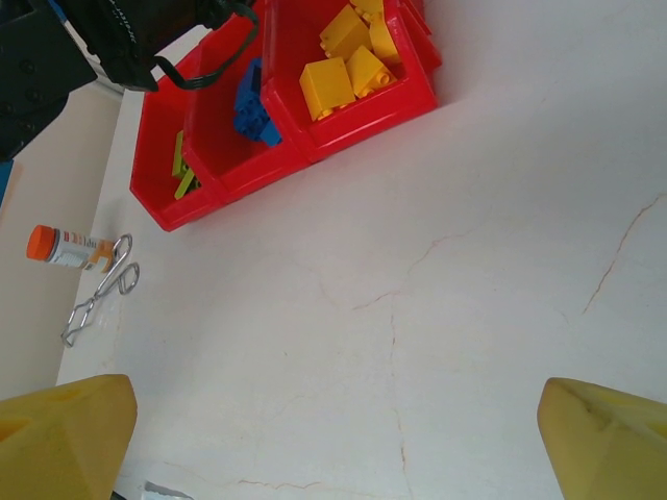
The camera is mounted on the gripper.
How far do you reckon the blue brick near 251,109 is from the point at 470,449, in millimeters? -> 342 mm.
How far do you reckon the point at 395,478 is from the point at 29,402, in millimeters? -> 250 mm.
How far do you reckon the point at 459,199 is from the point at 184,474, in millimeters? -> 377 mm.
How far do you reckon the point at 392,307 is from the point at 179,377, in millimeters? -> 285 mm.
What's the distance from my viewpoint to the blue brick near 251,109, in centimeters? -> 40.1 cm.
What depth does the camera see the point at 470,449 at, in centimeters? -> 24.4 cm.
